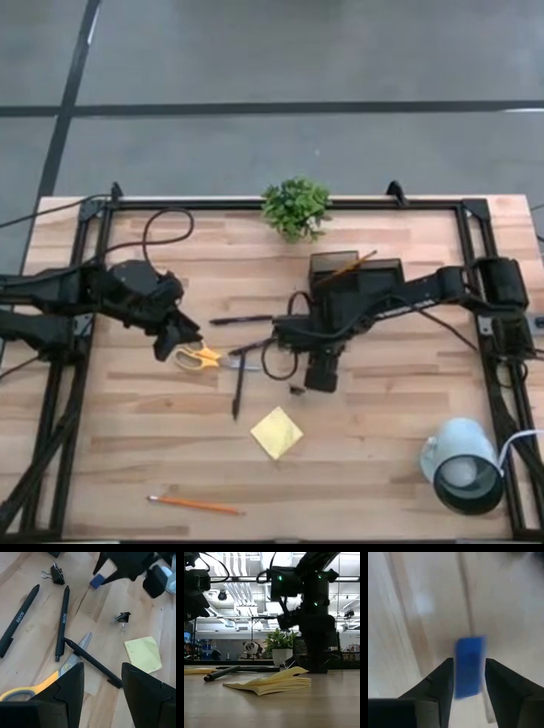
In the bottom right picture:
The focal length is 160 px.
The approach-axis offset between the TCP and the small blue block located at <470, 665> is 6 millimetres.
